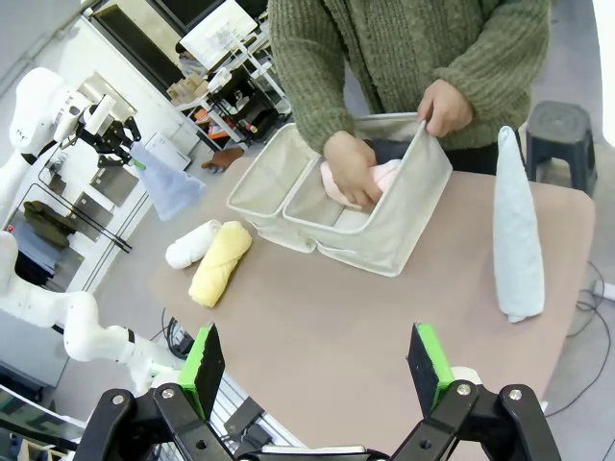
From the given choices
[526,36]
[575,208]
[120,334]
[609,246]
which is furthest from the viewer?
[609,246]

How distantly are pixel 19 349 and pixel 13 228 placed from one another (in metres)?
1.506

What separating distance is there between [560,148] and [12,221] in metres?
4.926

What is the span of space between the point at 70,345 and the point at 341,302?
0.750 metres

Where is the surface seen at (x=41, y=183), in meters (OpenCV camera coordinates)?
(-3.187, -0.655, 3.282)

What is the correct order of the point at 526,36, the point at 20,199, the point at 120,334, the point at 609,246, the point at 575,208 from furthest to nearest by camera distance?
1. the point at 20,199
2. the point at 609,246
3. the point at 120,334
4. the point at 575,208
5. the point at 526,36

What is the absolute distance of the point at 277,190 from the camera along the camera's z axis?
3.050 ft

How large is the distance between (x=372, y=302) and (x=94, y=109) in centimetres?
64.2

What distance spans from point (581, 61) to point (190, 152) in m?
4.415

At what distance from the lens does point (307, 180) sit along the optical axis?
70.9cm

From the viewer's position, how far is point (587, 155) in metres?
1.075

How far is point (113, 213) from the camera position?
3955 millimetres

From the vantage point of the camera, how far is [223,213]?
1.114 meters

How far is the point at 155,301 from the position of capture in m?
2.854

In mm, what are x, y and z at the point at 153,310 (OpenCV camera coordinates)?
(-1346, 625, 2792)

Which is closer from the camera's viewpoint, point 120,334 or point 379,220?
point 379,220

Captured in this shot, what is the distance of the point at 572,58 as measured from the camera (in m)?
1.684

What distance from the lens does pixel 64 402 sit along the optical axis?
3100mm

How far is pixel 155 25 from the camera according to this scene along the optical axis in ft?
11.135

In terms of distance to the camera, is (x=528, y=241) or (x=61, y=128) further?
(x=61, y=128)

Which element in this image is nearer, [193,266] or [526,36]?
[526,36]

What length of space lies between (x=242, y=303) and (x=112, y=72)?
13.491ft

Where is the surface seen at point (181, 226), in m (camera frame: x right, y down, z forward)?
(-1.271, -0.125, 3.340)
